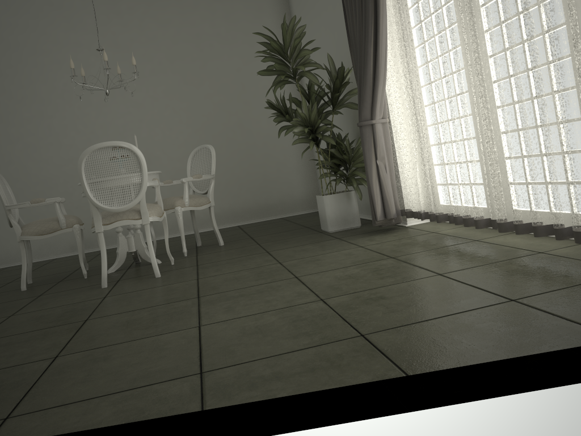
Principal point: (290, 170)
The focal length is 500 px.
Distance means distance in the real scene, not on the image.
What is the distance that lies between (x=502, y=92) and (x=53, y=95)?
591 centimetres

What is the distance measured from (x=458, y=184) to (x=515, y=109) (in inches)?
30.8

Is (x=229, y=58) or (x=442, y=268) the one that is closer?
(x=442, y=268)

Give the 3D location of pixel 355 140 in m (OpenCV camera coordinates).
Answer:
(0.70, -0.32, 5.39)

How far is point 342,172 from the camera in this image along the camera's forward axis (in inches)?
185

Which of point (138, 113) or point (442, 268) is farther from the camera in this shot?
point (138, 113)

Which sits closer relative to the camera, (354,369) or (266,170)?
(354,369)

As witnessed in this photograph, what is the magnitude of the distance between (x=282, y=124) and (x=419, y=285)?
5.09 m

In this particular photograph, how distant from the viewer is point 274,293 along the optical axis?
2673 mm

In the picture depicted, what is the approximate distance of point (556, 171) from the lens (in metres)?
2.39

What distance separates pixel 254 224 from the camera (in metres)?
6.83

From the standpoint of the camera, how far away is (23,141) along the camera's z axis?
6.60m

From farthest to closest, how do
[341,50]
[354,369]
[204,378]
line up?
[341,50], [204,378], [354,369]

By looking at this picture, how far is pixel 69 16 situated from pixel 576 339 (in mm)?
7007

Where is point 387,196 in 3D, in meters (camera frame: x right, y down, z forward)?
(0.80, 0.21, 4.13)

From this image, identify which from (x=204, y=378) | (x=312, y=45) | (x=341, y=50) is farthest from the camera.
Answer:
(x=312, y=45)

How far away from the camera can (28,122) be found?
6616mm

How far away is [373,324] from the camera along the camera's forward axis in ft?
6.30

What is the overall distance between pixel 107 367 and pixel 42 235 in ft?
8.93

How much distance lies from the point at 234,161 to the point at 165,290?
3988 millimetres

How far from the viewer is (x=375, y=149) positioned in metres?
4.14

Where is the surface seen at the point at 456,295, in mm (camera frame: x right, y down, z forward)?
(702, 528, 2118)

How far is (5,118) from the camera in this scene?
21.6 feet
